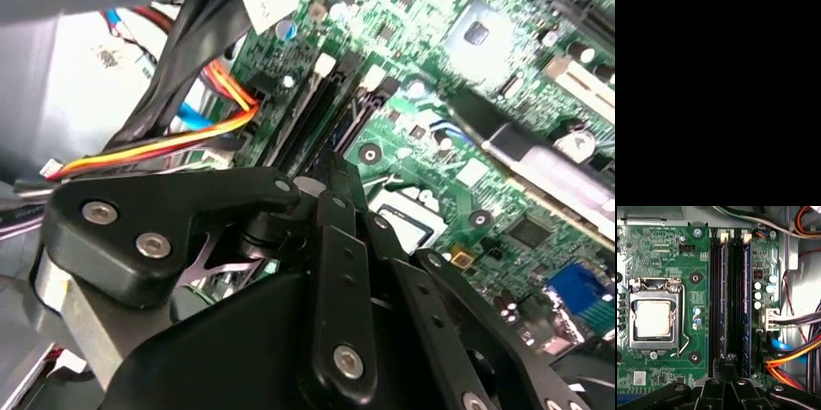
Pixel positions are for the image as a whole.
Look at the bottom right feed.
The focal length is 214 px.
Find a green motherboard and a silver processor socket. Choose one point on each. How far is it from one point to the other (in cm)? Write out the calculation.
Green motherboard: pixel (663, 254), depth ≈ 20.3 cm
Silver processor socket: pixel (654, 318), depth ≈ 19.6 cm
Offset in the image plane ≈ 6.0 cm
Depth offset = 20.3 - 19.6 = 0.7 cm
Straight-line distance = √(offset in the image plane² + depth offset²) = √(6.0² + 0.7²) = 6.0 cm
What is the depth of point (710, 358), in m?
0.20
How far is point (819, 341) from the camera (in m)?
0.15
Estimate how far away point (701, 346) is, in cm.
20.2
